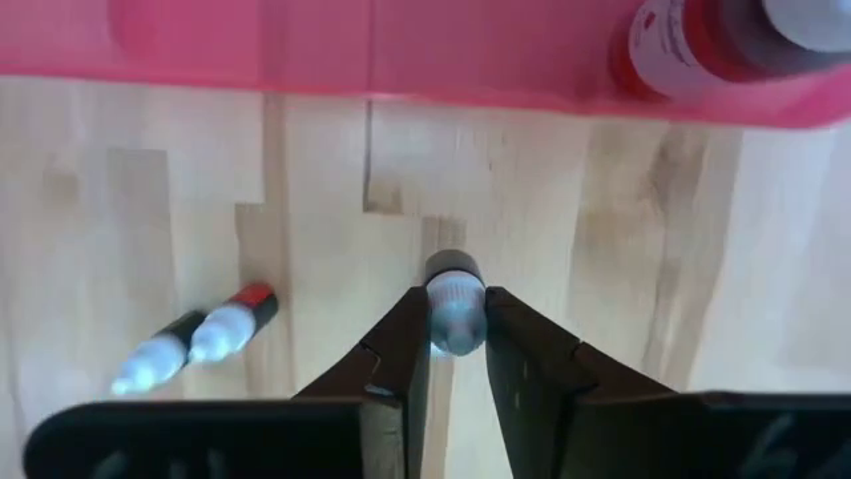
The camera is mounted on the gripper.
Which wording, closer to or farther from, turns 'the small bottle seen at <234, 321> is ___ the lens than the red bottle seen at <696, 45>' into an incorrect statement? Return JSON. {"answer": "closer to"}
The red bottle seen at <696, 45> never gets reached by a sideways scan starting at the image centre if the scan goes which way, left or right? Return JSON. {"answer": "left"}
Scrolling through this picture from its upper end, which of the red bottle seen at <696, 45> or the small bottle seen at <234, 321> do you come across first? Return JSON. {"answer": "the red bottle"}
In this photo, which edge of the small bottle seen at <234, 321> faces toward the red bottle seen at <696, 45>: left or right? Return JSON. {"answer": "right"}
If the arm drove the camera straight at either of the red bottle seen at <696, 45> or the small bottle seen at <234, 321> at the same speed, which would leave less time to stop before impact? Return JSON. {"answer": "the red bottle"}
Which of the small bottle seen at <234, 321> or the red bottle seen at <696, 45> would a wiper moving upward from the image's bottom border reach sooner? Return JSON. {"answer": "the small bottle"}
